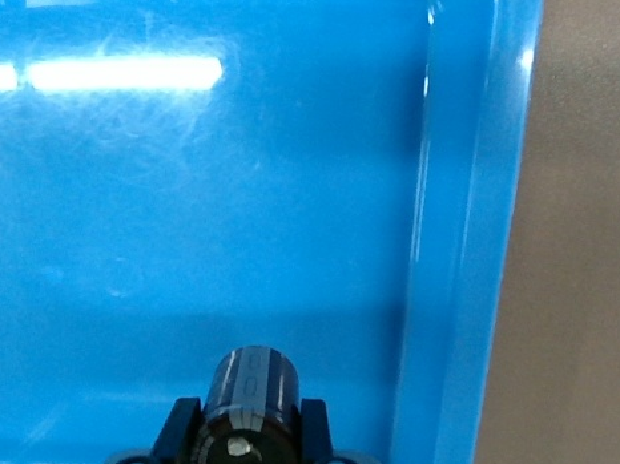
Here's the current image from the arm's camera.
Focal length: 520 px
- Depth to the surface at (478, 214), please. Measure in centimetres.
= 17.1
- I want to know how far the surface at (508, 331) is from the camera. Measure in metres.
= 0.211
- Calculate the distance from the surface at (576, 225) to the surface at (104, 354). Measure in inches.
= 7.7
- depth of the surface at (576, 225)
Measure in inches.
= 7.9
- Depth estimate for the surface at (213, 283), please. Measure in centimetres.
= 20.4
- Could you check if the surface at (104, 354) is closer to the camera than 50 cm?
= Yes
